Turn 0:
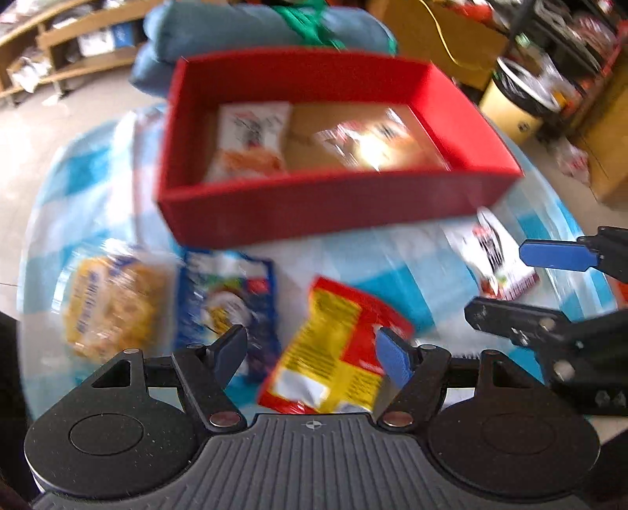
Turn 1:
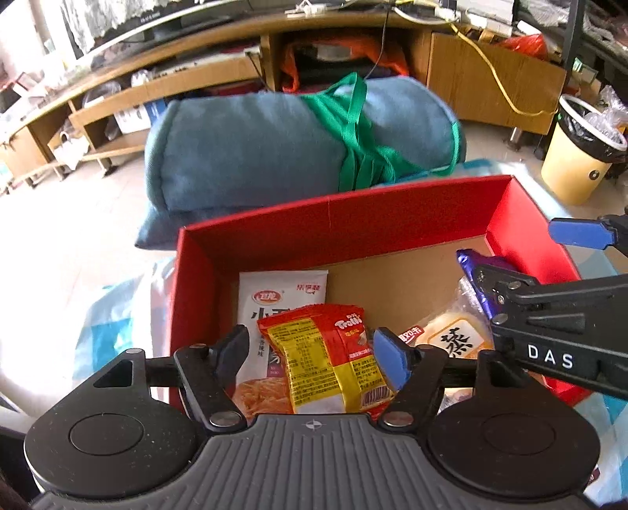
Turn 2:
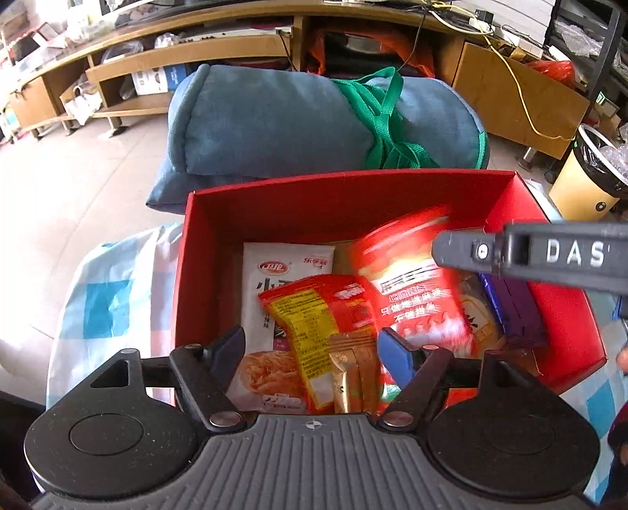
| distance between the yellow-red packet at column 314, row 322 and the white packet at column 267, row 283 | 5 cm |
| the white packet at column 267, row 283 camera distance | 21 cm |
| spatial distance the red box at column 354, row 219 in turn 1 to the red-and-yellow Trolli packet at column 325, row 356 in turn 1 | 10 cm |
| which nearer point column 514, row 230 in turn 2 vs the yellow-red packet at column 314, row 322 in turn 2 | Point column 514, row 230 in turn 2 |
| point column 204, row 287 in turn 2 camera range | 19 cm |
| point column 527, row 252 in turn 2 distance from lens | 8 cm |
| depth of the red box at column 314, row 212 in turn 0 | 19 cm |
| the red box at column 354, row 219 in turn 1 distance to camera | 22 cm |
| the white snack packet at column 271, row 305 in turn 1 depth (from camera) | 22 cm |
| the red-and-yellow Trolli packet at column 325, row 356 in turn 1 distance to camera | 18 cm |
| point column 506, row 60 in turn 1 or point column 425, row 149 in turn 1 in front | Point column 425, row 149 in turn 1 |
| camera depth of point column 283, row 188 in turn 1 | 26 cm |
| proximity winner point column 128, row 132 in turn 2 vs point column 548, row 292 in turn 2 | Point column 548, row 292 in turn 2 |
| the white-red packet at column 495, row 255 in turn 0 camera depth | 22 cm |
